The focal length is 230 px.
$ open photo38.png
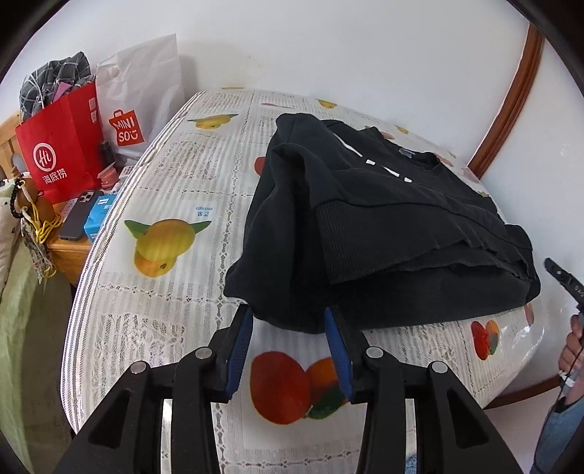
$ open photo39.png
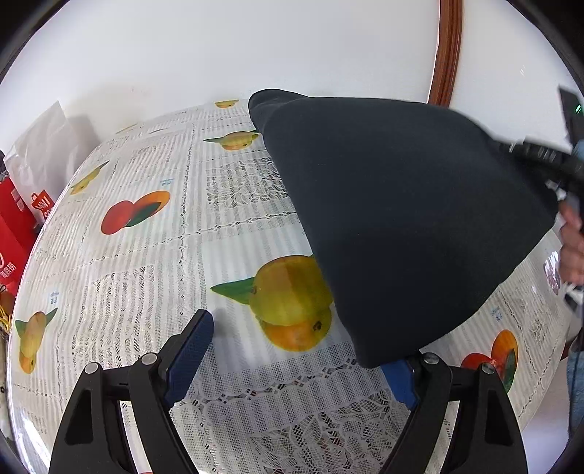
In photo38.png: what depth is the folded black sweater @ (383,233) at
0.154 m
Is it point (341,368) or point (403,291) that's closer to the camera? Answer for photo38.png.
Point (341,368)
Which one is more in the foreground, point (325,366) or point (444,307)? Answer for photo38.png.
Point (325,366)
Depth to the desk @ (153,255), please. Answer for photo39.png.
0.143 m
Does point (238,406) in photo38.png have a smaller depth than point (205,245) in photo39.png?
Yep
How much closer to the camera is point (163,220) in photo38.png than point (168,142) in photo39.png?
0.097 m
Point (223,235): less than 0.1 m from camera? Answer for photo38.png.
Nope
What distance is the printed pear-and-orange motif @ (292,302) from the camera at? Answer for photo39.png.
0.123 m
